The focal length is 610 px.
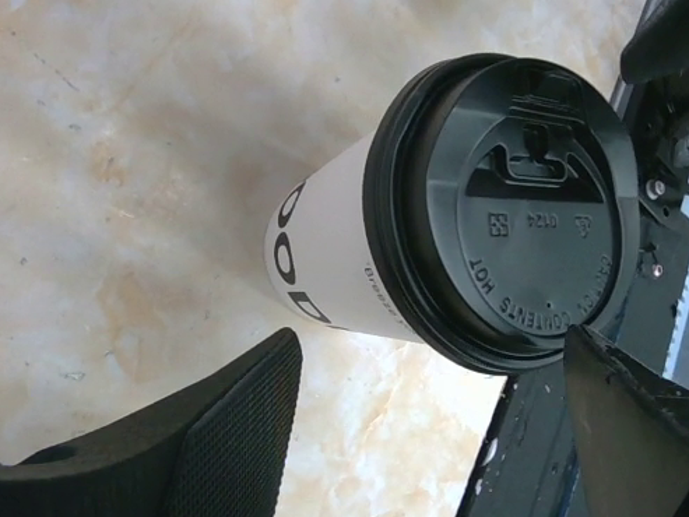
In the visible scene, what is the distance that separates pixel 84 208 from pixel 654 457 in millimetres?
196

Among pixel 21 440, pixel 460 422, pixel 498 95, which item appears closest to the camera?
pixel 498 95

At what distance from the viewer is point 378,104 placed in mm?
285

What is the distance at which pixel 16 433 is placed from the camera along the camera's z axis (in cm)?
20.3

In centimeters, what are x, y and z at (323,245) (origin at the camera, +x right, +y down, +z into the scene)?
(-0.6, -0.4, 18.8)

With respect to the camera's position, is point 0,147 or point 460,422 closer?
point 0,147

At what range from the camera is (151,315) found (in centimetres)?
22.6

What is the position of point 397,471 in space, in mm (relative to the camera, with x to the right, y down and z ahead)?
(24, 96, 270)

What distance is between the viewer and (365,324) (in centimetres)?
19.4

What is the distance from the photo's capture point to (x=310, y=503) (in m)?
0.248

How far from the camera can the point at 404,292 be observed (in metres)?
0.146

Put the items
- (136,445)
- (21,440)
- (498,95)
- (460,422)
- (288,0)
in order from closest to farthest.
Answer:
(136,445) → (498,95) → (21,440) → (288,0) → (460,422)

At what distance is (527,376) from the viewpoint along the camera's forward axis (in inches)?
12.31

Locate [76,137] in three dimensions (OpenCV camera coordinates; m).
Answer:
(-0.090, -0.041, 0.220)

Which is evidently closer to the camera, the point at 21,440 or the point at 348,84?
the point at 21,440

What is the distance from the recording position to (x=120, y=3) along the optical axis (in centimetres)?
23.1

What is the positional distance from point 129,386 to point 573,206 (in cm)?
16.0

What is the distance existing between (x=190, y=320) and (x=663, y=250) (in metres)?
0.307

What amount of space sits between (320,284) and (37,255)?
92mm

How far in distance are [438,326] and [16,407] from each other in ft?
0.459

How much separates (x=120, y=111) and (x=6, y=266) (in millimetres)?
65

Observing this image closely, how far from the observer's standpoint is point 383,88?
287 mm

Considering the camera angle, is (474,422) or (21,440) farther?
(474,422)
